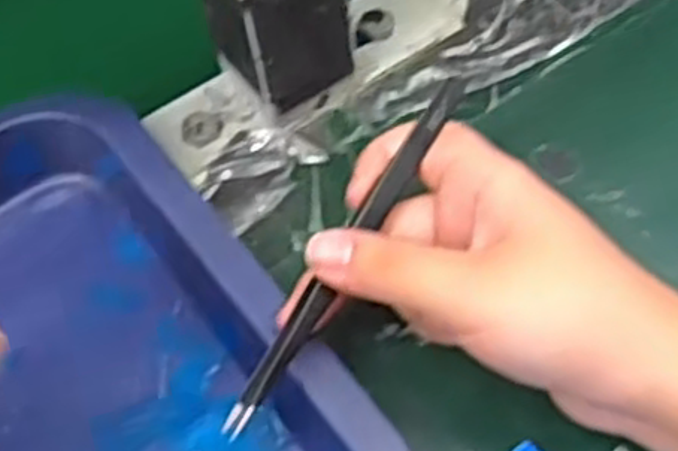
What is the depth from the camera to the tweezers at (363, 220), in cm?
31.7
